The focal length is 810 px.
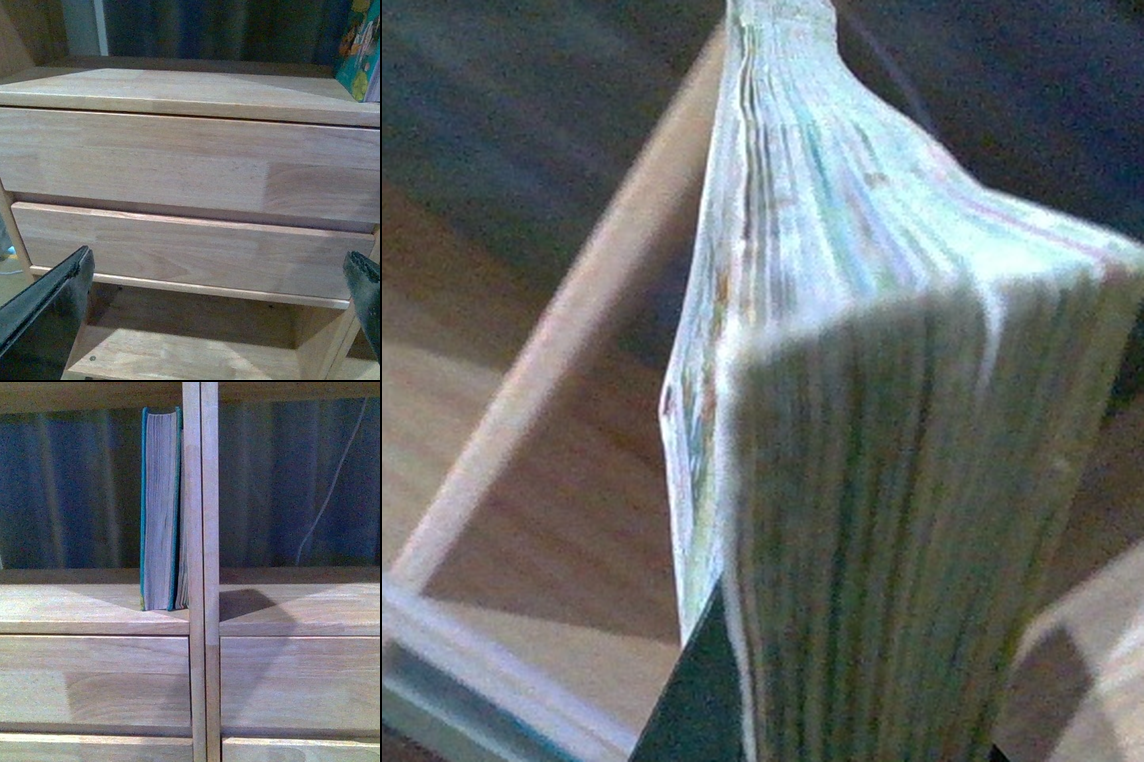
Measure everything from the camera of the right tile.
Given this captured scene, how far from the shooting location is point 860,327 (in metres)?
0.06

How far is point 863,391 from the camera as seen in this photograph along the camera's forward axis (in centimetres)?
6.2

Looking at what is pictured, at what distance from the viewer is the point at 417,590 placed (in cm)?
37.1

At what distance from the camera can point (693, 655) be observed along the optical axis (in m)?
0.08

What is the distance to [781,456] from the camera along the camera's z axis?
61 mm

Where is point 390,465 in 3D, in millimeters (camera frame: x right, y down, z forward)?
(-188, 43, 397)

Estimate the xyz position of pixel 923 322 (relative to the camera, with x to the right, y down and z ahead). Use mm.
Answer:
(12, -4, 61)

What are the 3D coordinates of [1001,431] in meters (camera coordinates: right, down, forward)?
(0.019, 0.004, 0.065)

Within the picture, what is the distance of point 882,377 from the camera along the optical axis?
0.06m

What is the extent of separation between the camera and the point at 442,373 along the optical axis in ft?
1.51

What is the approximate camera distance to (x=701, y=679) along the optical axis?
7.3 centimetres

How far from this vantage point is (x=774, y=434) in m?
0.06

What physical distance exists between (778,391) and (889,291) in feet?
0.04
